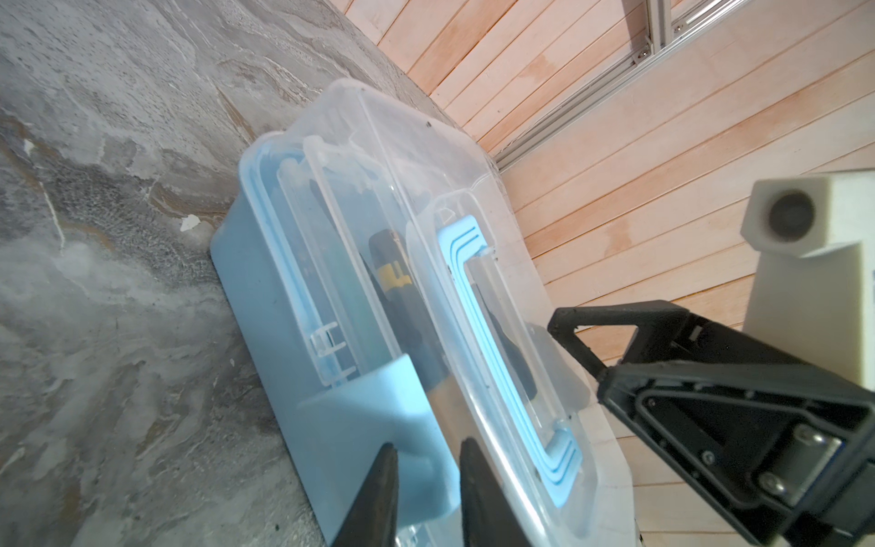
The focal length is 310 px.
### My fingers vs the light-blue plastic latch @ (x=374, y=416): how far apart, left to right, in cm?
Probably 2.0cm to the left.

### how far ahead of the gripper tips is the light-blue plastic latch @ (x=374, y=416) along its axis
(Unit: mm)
Looks like 20mm.

